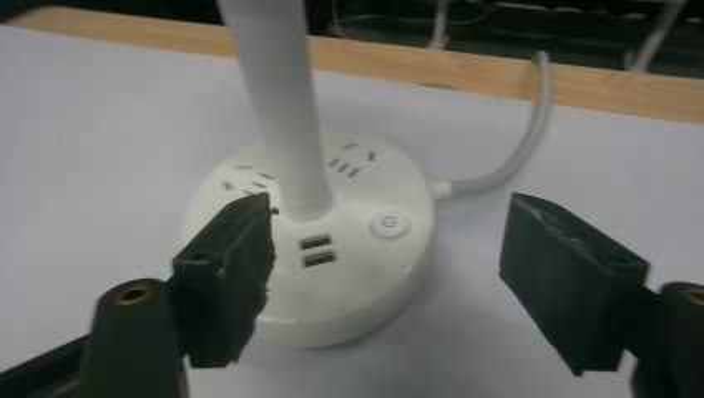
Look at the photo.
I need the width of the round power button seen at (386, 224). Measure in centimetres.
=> 1.7 centimetres
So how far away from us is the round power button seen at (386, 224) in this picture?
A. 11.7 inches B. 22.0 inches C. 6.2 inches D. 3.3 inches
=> C. 6.2 inches
